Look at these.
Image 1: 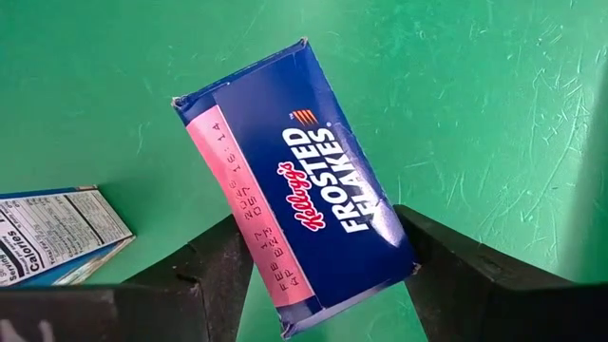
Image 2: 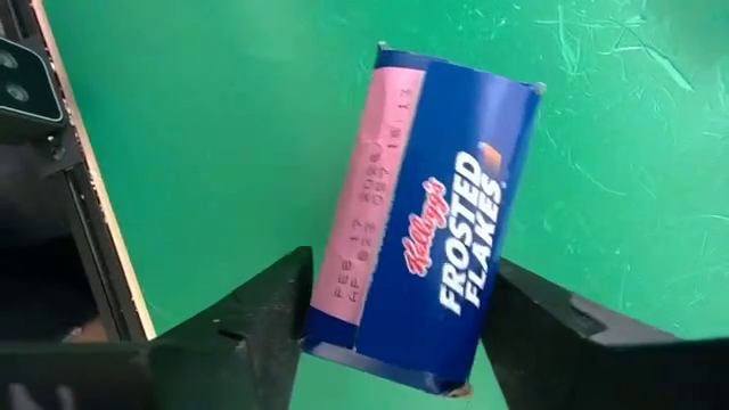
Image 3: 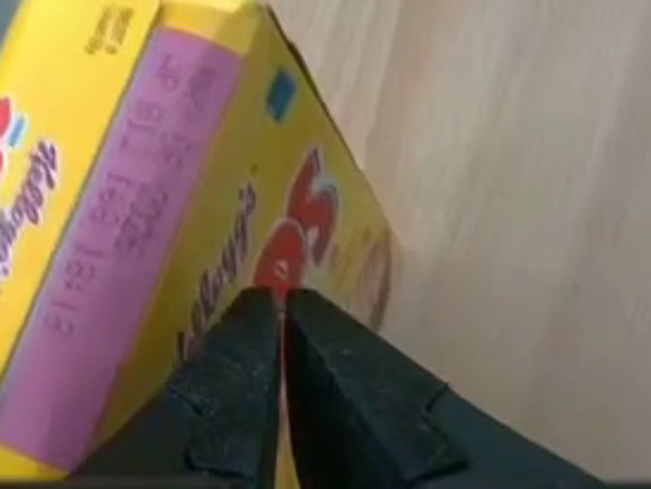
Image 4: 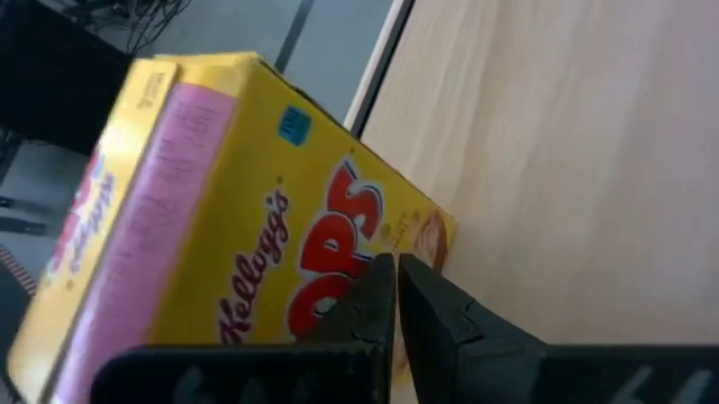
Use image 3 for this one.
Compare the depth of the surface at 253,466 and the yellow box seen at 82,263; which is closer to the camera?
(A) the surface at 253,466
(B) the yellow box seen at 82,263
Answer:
(A)
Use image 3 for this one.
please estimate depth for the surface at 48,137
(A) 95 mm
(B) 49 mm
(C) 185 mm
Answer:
(A)
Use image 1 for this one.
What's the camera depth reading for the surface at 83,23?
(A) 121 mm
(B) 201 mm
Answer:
(B)
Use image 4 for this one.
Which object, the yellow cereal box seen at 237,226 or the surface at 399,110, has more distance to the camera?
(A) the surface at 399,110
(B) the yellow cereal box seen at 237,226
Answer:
(A)
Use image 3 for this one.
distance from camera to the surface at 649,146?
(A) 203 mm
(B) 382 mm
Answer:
(A)
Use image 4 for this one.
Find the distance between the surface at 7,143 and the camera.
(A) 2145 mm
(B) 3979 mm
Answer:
(A)
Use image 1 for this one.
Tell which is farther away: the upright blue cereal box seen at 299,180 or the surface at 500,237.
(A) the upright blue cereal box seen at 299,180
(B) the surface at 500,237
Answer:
(B)
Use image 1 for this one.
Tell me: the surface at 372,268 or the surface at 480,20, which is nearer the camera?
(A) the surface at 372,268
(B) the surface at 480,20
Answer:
(A)
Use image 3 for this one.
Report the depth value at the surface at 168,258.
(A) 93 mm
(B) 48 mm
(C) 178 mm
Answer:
(A)
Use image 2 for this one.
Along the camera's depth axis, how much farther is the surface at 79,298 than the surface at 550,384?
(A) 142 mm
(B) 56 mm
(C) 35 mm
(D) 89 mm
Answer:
(A)
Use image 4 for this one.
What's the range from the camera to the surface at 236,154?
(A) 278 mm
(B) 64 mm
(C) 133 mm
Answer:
(B)
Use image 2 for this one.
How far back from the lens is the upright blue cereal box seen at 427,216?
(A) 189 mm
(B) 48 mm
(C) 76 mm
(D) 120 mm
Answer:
(C)
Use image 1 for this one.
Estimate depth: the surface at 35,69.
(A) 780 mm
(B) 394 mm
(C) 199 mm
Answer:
(C)
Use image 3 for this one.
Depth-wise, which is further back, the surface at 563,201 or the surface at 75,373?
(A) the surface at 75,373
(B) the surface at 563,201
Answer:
(B)
